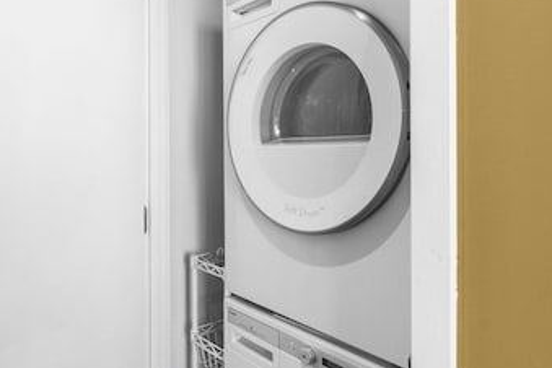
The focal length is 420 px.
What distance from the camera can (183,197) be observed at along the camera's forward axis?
4.61ft

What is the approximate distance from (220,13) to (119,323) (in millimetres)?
1119

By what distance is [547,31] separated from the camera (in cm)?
48

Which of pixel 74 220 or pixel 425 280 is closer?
pixel 425 280

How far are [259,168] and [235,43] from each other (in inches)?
13.9

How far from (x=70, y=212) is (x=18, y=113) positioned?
0.28 meters

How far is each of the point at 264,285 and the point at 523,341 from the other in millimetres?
634

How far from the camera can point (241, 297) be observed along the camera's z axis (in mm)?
1135

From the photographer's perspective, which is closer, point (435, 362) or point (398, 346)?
point (435, 362)

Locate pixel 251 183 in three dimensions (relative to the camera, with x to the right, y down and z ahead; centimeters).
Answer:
(-7, 0, 104)

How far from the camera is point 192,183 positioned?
1.44 meters

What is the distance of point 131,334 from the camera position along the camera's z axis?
119cm

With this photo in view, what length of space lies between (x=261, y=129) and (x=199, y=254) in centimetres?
60

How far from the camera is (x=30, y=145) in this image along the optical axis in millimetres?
907

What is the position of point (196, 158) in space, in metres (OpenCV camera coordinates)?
(-0.29, -0.09, 1.44)

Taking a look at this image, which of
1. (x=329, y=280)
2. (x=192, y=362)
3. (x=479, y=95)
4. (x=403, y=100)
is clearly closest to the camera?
(x=479, y=95)

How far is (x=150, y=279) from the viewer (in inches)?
49.8

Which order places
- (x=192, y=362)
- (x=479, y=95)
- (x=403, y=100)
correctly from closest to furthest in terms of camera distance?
(x=479, y=95) < (x=403, y=100) < (x=192, y=362)

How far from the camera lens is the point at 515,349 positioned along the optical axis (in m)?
0.51

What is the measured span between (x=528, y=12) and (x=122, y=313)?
1124mm

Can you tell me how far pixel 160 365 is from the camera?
1309mm

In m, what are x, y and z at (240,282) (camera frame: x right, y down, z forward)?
(-0.11, 0.26, 1.13)

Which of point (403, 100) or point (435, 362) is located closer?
point (435, 362)
